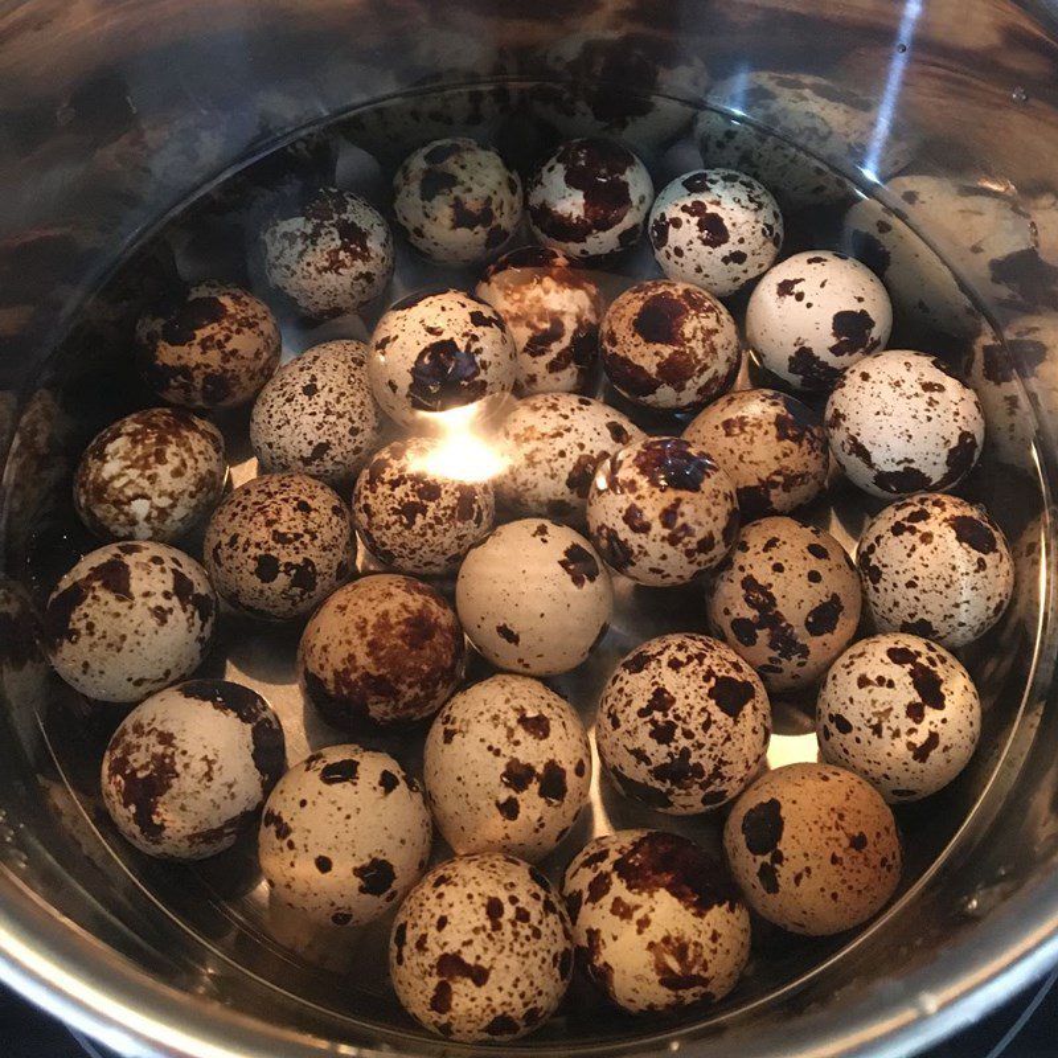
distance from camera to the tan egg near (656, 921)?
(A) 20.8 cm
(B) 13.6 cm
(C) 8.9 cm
A
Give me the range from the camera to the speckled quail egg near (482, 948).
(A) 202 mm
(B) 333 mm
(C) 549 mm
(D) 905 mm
A
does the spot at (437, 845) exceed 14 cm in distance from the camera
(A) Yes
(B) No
A
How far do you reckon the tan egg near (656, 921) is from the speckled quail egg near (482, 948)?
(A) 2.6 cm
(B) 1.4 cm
A
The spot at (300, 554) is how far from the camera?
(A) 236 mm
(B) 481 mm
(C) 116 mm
A
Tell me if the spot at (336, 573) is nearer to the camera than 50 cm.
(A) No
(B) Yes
B
